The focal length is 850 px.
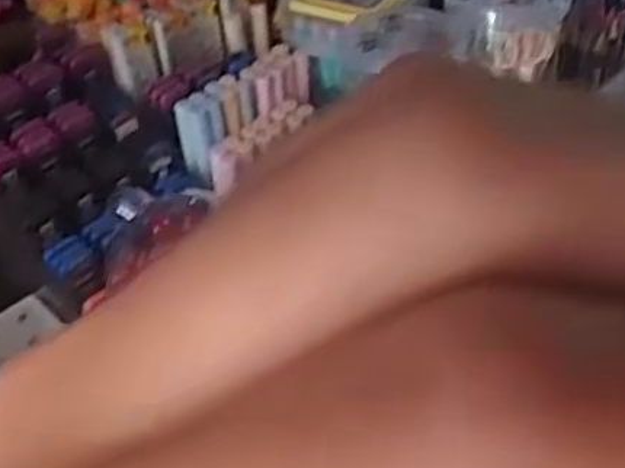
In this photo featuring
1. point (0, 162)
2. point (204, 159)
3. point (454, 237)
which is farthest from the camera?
point (204, 159)

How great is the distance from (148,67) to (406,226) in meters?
0.437

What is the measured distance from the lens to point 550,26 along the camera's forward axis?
44.6 centimetres

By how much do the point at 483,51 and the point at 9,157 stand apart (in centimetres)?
25.0

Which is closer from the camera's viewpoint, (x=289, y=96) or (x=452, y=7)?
(x=452, y=7)

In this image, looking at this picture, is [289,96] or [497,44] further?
[289,96]

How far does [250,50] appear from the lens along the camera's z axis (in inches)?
20.12

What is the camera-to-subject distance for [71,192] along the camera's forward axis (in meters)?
0.456

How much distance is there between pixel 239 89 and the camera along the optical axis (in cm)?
49.4

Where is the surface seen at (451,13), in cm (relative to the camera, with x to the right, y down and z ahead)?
(7.4, -11.8, 45.6)

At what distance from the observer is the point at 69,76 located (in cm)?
47.8

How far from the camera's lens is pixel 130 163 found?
47.9 cm

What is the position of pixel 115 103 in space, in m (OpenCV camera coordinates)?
(-0.112, -0.074, 0.491)

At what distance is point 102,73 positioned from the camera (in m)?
0.484

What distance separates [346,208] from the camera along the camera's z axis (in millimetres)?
84

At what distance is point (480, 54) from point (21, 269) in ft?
0.948

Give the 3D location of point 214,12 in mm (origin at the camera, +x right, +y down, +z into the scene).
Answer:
(-59, -133, 517)

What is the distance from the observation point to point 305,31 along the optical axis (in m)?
0.510

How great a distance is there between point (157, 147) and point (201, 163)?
0.087ft

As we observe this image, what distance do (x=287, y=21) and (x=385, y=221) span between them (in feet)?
1.475

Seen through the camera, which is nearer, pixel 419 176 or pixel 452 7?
pixel 419 176

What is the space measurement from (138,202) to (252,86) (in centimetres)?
13.5

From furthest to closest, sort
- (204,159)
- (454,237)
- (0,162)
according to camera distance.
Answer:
(204,159), (0,162), (454,237)
